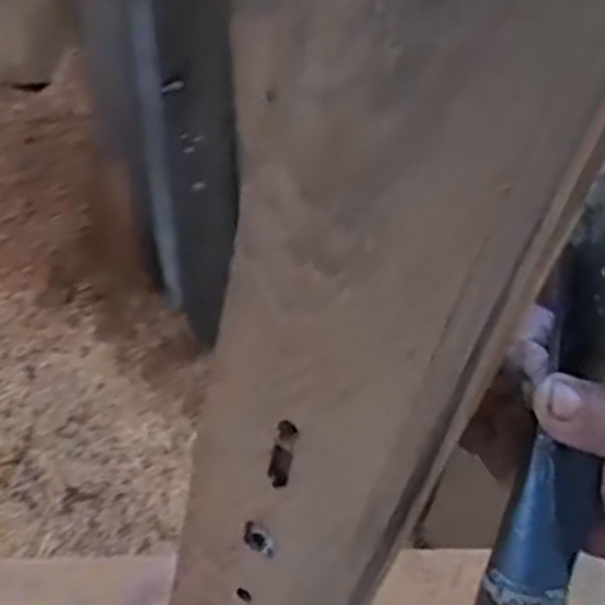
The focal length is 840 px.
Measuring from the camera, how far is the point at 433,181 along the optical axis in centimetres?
28.7

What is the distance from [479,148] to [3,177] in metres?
1.076

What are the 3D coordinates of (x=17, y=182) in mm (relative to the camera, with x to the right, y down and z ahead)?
(-417, -173, 1228)

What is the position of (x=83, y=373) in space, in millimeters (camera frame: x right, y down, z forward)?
(-318, 104, 1199)

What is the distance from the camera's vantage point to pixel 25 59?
3.927 ft

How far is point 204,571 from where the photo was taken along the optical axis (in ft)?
1.605

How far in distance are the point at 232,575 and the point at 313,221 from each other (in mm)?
251

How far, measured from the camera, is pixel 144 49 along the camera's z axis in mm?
1140

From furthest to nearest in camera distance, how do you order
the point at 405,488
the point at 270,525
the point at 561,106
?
1. the point at 270,525
2. the point at 405,488
3. the point at 561,106

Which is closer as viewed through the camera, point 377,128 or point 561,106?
point 561,106

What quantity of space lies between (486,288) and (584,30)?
0.301ft

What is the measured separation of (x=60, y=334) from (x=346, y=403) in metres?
0.936

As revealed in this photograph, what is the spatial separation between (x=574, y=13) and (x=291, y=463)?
0.241 meters

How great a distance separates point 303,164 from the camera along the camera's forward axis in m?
0.309

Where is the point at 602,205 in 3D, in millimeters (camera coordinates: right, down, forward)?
(118, -37, 344)

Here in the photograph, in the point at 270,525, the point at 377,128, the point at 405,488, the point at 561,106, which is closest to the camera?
the point at 561,106

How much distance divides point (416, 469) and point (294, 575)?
128 millimetres

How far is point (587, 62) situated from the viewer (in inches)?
9.54

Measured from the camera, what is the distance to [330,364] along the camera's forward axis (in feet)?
1.163

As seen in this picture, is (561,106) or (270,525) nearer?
(561,106)

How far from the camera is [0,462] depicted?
1154mm

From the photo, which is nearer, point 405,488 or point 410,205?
point 410,205

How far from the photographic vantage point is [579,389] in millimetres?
328
